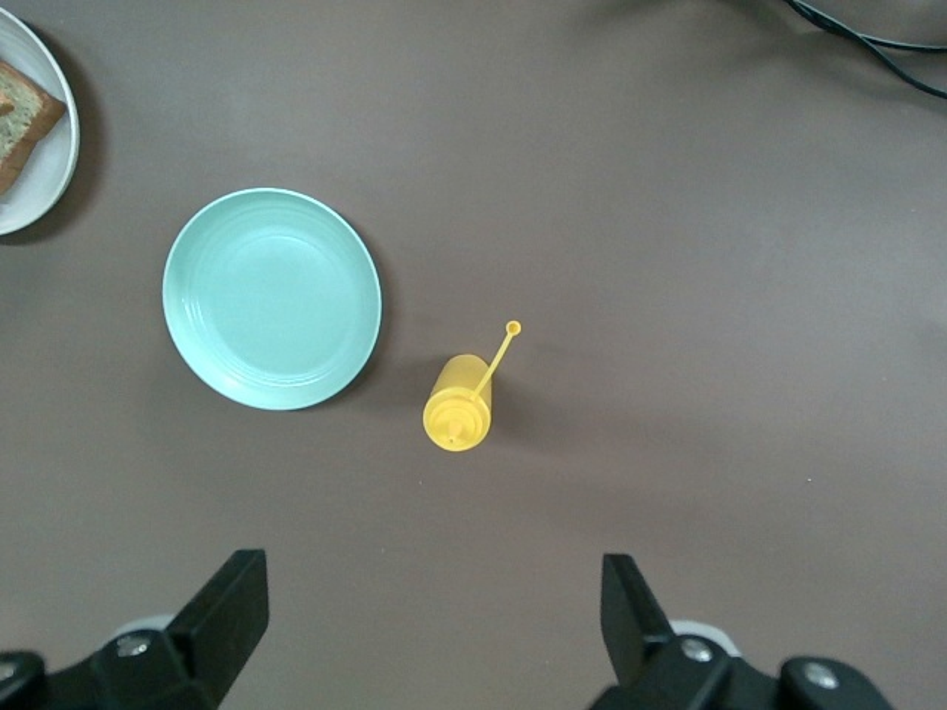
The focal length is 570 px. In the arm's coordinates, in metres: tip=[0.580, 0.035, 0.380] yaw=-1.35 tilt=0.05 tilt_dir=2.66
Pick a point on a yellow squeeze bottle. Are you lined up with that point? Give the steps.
Yellow squeeze bottle: pixel (462, 395)
Spot straight below the gripper: (469, 385)
Gap right in the picture ~ -0.005 m
Gap up in the picture ~ -0.004 m
Picture right, in the arm's axes = (cos(yaw), sin(yaw)) = (cos(-1.35), sin(-1.35)) = (0.219, -0.976)
Picture up, in the arm's axes = (-sin(yaw), cos(yaw)) = (0.976, 0.219)
Move = gap right * picture right + gap up * picture up = -0.005 * (0.219, -0.976) + (-0.004) * (0.976, 0.219) = (-0.005, 0.004) m
New position = tip + move = (0.580, 0.035) + (-0.005, 0.004) = (0.575, 0.039) m
Distance to move = sqrt((-0.005)**2 + 0.004**2) = 0.006 m
Lined up (within 0.02 m)? 0.006 < 0.02, so yes
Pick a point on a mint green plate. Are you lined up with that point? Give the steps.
Mint green plate: pixel (271, 280)
Spot straight below the gripper: (469, 385)
Gap right in the picture ~ -0.186 m
Gap up in the picture ~ 0.078 m
Picture right, in the arm's axes = (cos(yaw), sin(yaw)) = (cos(-1.35), sin(-1.35)) = (0.219, -0.976)
Picture up, in the arm's axes = (-sin(yaw), cos(yaw)) = (0.976, 0.219)
Move = gap right * picture right + gap up * picture up = -0.186 * (0.219, -0.976) + 0.078 * (0.976, 0.219) = (0.035, 0.199) m
New position = tip + move = (0.580, 0.035) + (0.035, 0.199) = (0.615, 0.234) m
Distance to move = sqrt(0.035**2 + 0.199**2) = 0.202 m
Lined up (within 0.02 m)? 0.202 >= 0.02, so no
